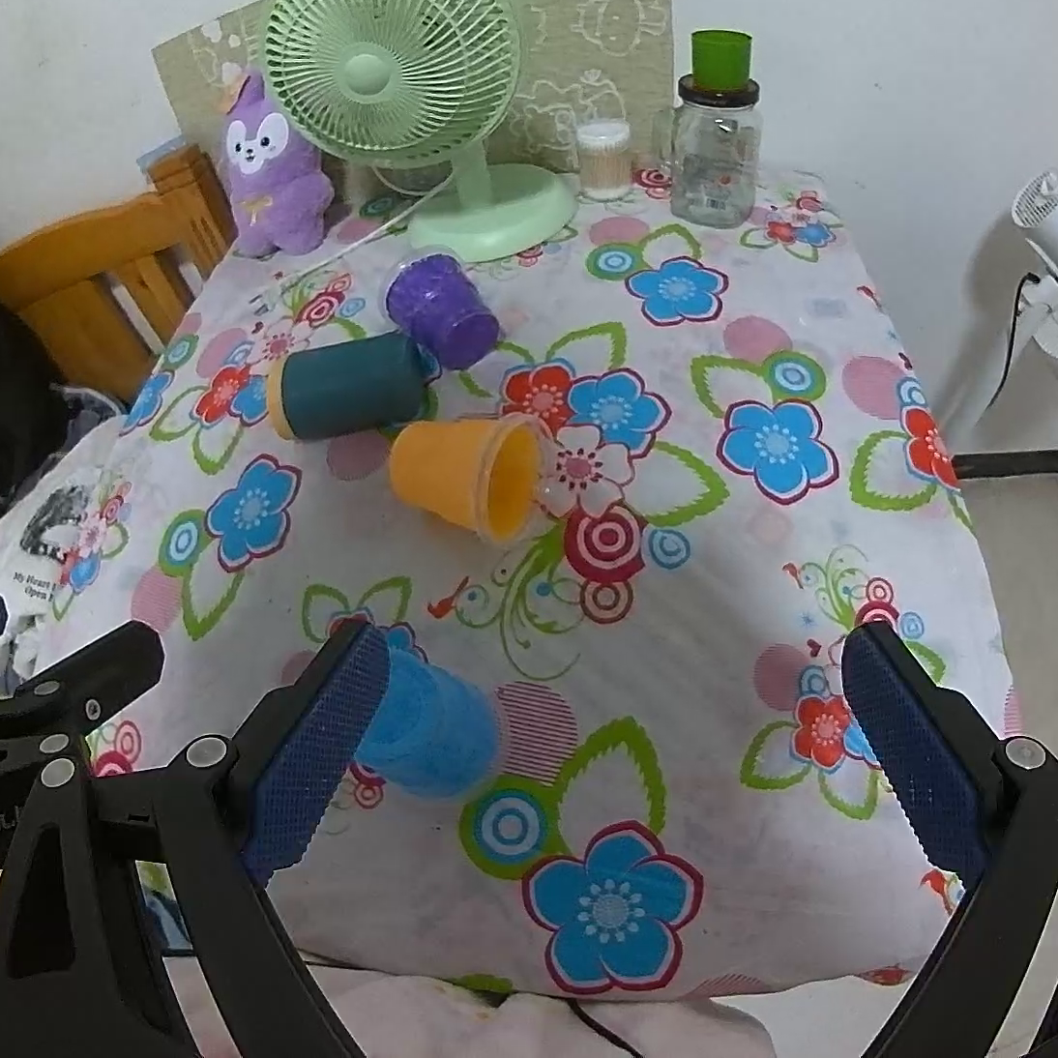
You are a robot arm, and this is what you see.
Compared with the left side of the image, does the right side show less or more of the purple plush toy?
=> less
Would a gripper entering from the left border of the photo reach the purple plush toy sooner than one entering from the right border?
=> yes
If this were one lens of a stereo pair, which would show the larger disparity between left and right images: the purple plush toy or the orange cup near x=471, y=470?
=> the orange cup
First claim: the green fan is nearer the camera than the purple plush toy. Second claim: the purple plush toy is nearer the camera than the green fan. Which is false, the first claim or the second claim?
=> the second claim
